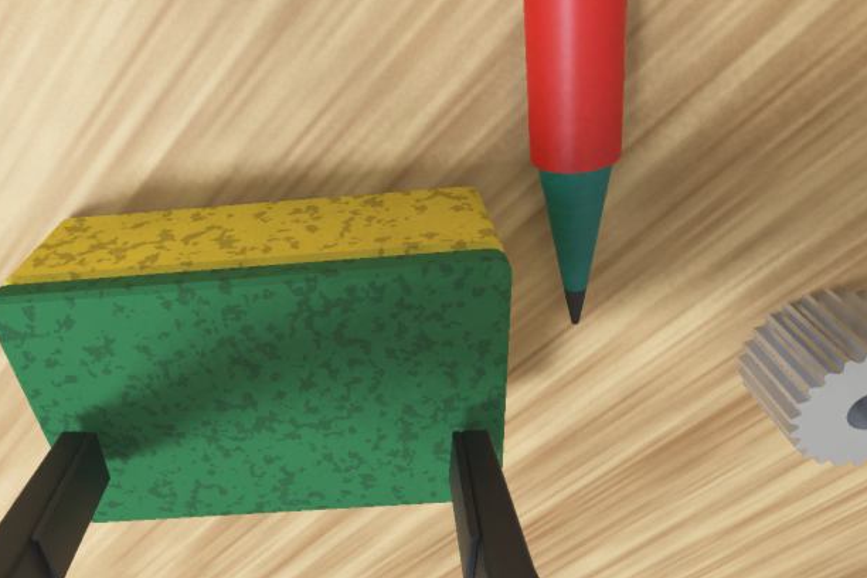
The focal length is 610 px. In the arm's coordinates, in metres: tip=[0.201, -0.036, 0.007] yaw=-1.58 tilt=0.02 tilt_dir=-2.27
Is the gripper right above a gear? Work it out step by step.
Gear: at (843, 366)
Going straight down, the gripper lands at: (278, 437)
Gap right in the picture: about 0.116 m
Gap up in the picture: about 0.006 m
Picture right, in the arm's axes = (cos(yaw), sin(yaw)) = (cos(-1.58), sin(-1.58)) = (-0.009, -1.000)
Picture up, in the arm's axes = (-sin(yaw), cos(yaw)) = (1.000, -0.009)
Move = gap right * picture right + gap up * picture up = 0.116 * (-0.009, -1.000) + 0.006 * (1.000, -0.009) = (0.005, -0.116) m
Goal = tip + move = (0.201, -0.036) + (0.005, -0.116) = (0.206, -0.152) m
Distance to move = sqrt(0.005^2 + (-0.116)^2) = 0.116 m
Lined up (within 0.02 m)? 0.116 >= 0.02, so no
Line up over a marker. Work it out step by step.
Marker: at (575, 91)
Going straight down, the gripper lands at: (278, 437)
Gap right in the picture: about 0.052 m
Gap up in the picture: about 0.061 m
Picture right, in the arm's axes = (cos(yaw), sin(yaw)) = (cos(-1.58), sin(-1.58)) = (-0.009, -1.000)
Picture up, in the arm's axes = (-sin(yaw), cos(yaw)) = (1.000, -0.009)
Move = gap right * picture right + gap up * picture up = 0.052 * (-0.009, -1.000) + 0.061 * (1.000, -0.009) = (0.061, -0.053) m
Goal = tip + move = (0.201, -0.036) + (0.061, -0.053) = (0.262, -0.089) m
Distance to move = sqrt(0.061^2 + (-0.053)^2) = 0.081 m
Lined up before moving (within 0.02 m)? 0.081 >= 0.02, so no
